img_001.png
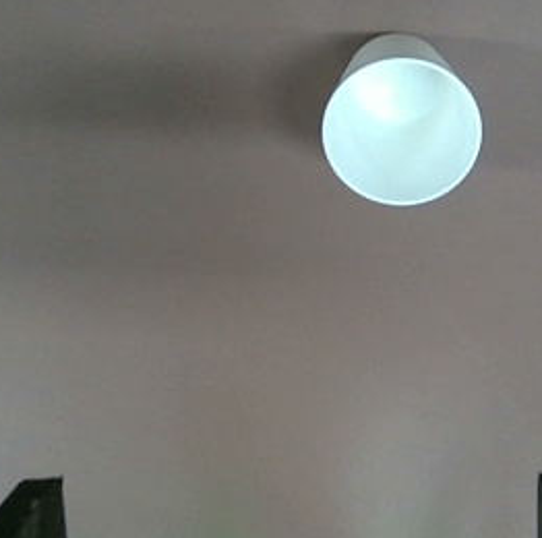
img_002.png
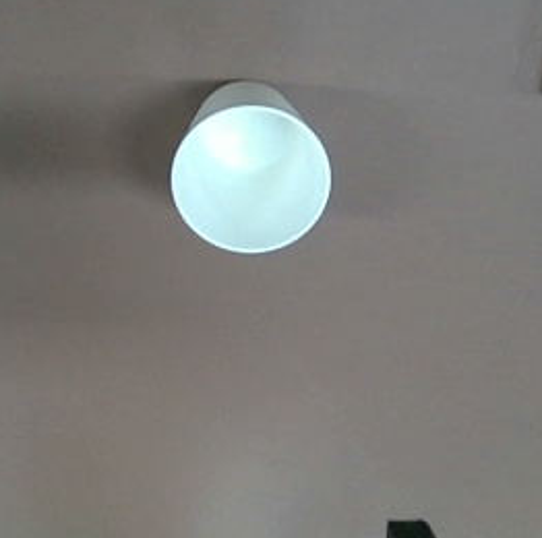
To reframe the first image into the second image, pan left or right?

Right

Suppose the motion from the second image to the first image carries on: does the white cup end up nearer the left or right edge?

Right

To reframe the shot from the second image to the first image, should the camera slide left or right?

Left

